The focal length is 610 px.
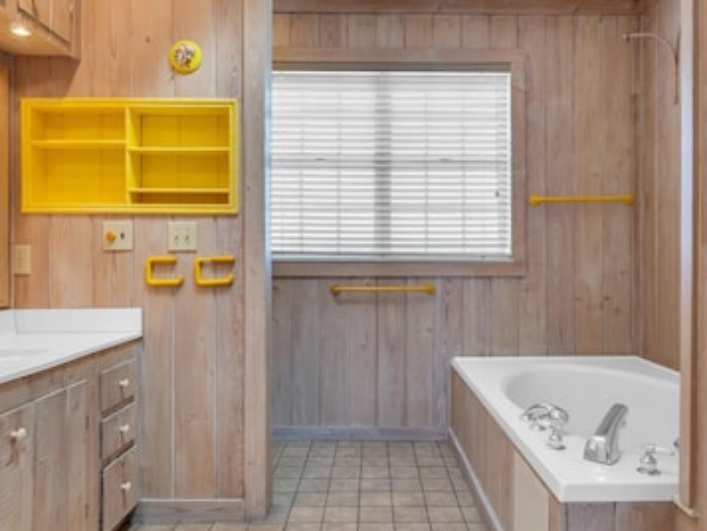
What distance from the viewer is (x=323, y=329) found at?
3.54m

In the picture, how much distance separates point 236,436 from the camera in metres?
2.55

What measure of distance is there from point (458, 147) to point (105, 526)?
101 inches

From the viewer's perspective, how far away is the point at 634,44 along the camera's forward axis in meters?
3.41

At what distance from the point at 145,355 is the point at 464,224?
74.9 inches

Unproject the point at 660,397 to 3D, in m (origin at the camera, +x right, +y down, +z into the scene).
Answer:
(1.45, 0.62, 2.80)

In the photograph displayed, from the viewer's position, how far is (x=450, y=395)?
11.3 ft

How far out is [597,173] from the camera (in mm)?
3450

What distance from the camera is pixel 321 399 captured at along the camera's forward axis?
3544 millimetres

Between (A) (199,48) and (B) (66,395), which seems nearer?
(B) (66,395)

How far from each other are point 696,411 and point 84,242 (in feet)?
7.48

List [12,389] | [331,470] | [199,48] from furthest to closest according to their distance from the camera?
[331,470] > [199,48] > [12,389]

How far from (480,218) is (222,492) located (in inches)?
79.6

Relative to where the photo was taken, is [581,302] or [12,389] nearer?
[12,389]

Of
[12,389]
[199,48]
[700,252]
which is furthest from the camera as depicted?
[199,48]

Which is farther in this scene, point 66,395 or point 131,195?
point 131,195

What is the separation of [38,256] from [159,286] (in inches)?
19.9

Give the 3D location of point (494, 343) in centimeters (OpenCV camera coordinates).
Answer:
(82, 45, 349)

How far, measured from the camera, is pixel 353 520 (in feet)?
8.25

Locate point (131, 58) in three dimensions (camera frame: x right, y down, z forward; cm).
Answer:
(-91, -85, 253)

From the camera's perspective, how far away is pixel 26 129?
8.27 feet

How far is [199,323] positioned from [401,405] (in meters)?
1.45

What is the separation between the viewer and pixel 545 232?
3476 mm
